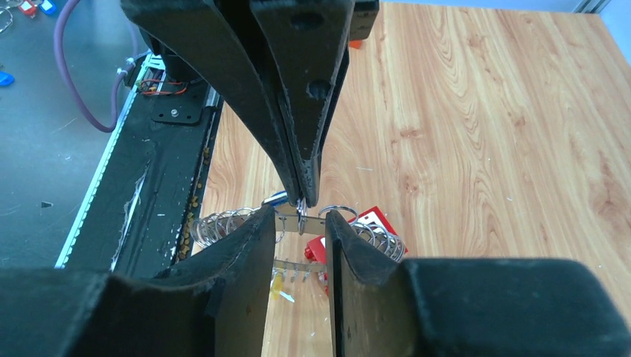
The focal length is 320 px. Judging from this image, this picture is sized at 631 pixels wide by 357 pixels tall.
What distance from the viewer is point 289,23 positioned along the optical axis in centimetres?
7.4

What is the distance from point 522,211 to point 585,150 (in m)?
0.164

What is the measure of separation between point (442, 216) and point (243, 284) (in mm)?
380

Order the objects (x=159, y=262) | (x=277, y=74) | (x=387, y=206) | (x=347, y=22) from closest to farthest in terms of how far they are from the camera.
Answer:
(x=347, y=22) < (x=277, y=74) < (x=159, y=262) < (x=387, y=206)

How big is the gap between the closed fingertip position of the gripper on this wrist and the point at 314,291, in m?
0.243

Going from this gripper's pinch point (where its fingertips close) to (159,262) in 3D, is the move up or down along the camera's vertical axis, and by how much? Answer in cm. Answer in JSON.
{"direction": "down", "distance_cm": 8.3}

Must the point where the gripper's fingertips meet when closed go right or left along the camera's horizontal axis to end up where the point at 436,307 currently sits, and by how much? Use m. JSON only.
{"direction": "right", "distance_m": 0.018}

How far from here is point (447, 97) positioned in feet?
1.690

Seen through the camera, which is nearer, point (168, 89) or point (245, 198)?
point (245, 198)

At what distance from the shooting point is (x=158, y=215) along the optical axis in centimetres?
39.8

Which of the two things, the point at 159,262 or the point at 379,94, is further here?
the point at 379,94

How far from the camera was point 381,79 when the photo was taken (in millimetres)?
526

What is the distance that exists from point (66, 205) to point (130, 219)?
8.5 cm

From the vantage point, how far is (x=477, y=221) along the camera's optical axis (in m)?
0.414

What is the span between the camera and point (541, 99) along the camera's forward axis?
0.524 metres

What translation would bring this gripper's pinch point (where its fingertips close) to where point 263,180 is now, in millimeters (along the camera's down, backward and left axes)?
(-13, -279, 60)

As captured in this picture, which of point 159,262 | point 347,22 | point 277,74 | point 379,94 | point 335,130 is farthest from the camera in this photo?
point 379,94

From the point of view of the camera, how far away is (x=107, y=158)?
1.408ft

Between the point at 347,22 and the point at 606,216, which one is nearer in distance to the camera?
the point at 347,22

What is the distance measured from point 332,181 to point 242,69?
344mm

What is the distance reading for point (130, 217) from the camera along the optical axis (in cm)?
39.3

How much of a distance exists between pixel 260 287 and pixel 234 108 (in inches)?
2.47

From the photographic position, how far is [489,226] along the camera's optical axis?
411mm

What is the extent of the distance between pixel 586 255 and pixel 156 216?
543 millimetres

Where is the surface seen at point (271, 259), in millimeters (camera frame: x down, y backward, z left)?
(36, -138, 17)

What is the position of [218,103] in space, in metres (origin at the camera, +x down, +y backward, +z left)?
(-0.113, -0.493, 0.145)

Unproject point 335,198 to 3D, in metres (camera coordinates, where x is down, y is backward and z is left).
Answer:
(0.028, -0.421, -0.030)
